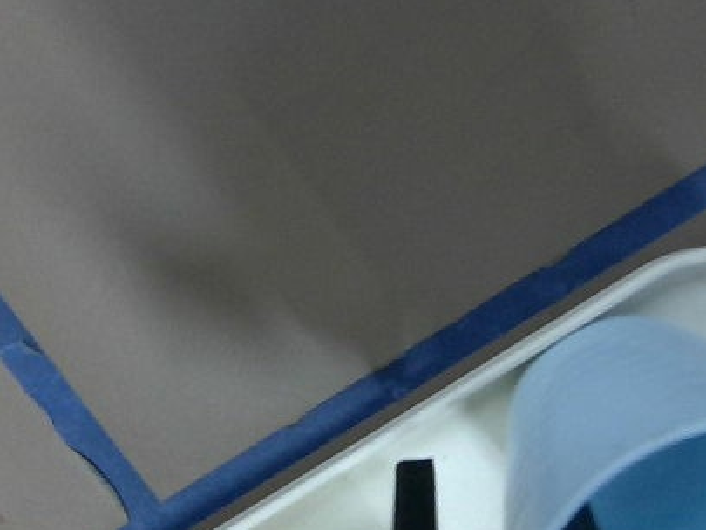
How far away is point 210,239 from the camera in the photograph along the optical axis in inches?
7.74

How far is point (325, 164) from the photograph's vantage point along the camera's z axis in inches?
7.55

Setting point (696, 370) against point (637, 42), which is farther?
point (637, 42)

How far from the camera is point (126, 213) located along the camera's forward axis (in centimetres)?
19.5

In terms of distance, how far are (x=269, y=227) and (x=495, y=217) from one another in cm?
5.5

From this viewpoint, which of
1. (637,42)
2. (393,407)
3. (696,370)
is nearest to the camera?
(696,370)

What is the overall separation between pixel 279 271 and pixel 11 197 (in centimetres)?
6.4

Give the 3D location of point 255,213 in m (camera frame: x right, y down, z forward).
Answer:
(-0.023, -0.012, 0.195)

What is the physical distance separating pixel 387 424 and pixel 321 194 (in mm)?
57

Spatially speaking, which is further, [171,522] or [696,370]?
[171,522]

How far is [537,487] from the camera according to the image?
150 mm

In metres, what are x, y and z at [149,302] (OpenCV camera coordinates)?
(-0.049, 0.009, 0.200)

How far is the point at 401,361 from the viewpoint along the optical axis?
0.666 feet

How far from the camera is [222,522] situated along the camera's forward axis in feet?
0.70

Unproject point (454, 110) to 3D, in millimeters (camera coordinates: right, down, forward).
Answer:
(24, -37, 188)

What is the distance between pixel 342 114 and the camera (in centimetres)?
18.9

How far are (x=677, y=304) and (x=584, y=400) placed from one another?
0.05 meters

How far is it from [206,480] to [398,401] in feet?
0.17

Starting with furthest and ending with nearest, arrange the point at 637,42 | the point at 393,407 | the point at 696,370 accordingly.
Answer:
the point at 393,407 → the point at 637,42 → the point at 696,370

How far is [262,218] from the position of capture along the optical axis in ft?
0.64

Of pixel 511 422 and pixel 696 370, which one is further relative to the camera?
pixel 511 422

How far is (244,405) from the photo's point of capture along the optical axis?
0.676ft

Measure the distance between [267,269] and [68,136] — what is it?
5.5cm
